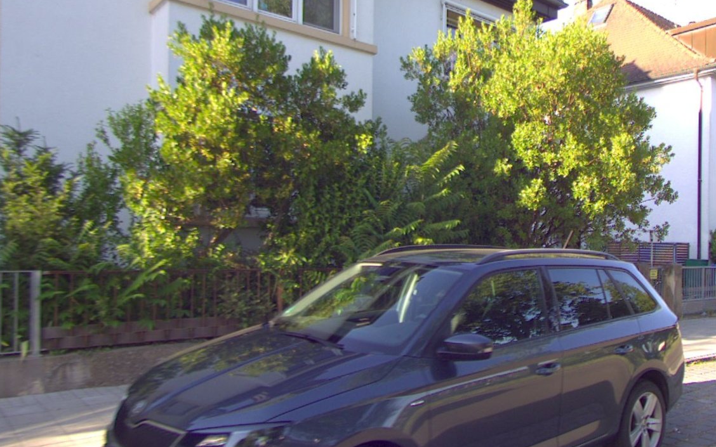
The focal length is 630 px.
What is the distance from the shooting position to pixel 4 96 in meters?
8.61

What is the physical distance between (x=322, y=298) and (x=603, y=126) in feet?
22.4

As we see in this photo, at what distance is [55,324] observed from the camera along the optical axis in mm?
6284

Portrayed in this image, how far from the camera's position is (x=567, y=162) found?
9097 mm

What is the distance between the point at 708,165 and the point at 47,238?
66.8ft

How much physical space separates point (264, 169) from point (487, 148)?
3809mm

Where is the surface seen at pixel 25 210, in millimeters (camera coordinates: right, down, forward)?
(-3376, -123, 6784)

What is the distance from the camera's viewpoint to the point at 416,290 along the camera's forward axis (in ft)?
15.1

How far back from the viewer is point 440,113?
11.5 m

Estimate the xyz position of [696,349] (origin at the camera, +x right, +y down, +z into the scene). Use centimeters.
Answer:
(496, 178, 879)

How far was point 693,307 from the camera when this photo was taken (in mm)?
13632

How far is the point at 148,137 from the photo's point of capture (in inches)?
325

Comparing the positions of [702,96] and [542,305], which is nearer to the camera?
[542,305]

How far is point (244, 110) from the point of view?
826 cm

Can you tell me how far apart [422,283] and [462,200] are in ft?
16.5

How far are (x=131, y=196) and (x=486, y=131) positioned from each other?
18.2 feet

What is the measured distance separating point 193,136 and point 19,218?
71.6 inches

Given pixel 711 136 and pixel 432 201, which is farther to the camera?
pixel 711 136

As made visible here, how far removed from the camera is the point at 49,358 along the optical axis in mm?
6059

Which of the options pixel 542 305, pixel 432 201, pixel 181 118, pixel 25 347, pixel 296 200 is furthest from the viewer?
pixel 432 201

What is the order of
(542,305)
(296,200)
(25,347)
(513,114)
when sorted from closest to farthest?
(542,305) → (25,347) → (296,200) → (513,114)

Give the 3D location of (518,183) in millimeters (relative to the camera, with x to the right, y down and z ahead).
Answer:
(2404, -568, 9191)

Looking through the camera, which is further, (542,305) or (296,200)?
(296,200)
